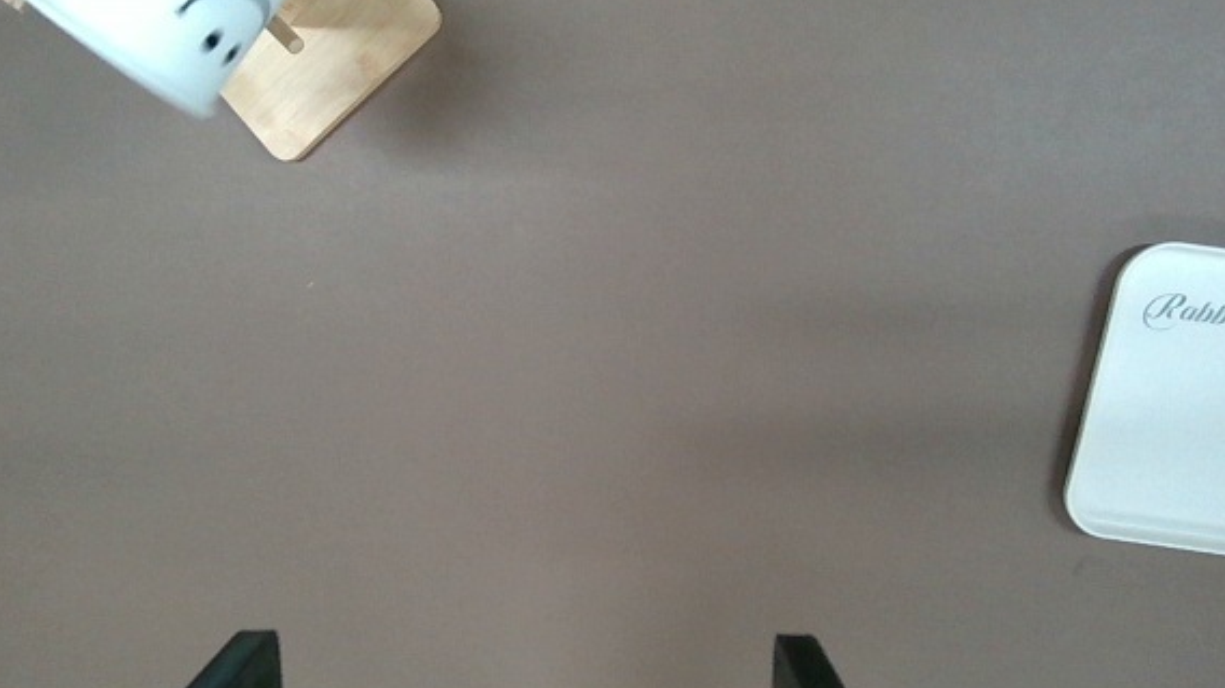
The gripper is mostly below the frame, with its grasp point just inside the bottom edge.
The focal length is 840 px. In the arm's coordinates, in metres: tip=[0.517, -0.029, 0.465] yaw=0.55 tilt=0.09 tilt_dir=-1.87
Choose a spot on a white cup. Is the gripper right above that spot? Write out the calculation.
White cup: at (173, 14)
Spot straight below the gripper: (608, 353)
Gap right in the picture ≈ -0.159 m
Gap up in the picture ≈ 0.177 m
Picture right, in the arm's axes = (cos(yaw), sin(yaw)) = (cos(0.55), sin(0.55)) = (0.853, 0.523)
Picture up, in the arm's axes = (-sin(yaw), cos(yaw)) = (-0.523, 0.853)
Move = gap right * picture right + gap up * picture up = -0.159 * (0.853, 0.523) + 0.177 * (-0.523, 0.853) = (-0.228, 0.068) m
Goal = tip + move = (0.517, -0.029) + (-0.228, 0.068) = (0.289, 0.039) m
Distance to move = sqrt((-0.228)^2 + 0.068^2) = 0.238 m
Lined up (within 0.02 m)? 0.238 >= 0.02, so no
